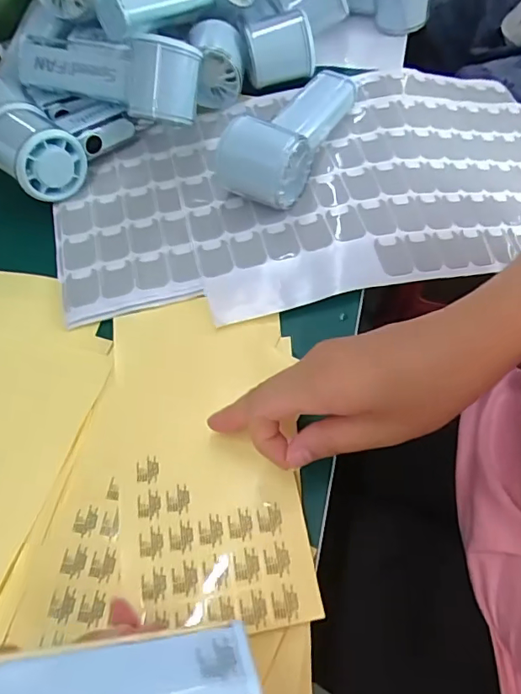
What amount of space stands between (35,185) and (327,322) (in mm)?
260

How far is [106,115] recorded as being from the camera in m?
0.446

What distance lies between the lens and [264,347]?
0.351m

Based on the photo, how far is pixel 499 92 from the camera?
1.691 feet

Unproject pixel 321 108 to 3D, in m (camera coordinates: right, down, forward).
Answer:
(0.053, -0.205, 0.430)

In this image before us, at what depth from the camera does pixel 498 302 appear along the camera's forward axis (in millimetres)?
257

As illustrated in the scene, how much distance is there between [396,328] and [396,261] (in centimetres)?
14.2

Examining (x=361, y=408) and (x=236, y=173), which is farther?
(x=236, y=173)

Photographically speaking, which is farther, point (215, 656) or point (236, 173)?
point (236, 173)

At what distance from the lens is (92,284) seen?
388 millimetres

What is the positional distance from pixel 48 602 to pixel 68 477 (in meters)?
0.069

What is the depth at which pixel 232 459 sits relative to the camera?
31.1cm

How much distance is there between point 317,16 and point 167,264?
303 millimetres

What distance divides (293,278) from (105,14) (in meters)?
0.287

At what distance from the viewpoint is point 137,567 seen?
28.0 centimetres

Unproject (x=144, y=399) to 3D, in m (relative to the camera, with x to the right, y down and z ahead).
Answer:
(-0.077, 0.035, 0.336)

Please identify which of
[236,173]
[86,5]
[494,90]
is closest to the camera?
[236,173]

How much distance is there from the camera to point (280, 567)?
0.903 feet

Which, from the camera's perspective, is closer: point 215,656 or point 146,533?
point 215,656

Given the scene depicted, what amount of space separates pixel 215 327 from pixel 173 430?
0.079 meters

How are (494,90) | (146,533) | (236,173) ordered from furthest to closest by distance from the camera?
(494,90)
(236,173)
(146,533)

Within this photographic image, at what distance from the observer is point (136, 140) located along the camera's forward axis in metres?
0.464

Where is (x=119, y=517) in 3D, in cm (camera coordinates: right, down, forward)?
(-8.2, 9.9, 29.6)
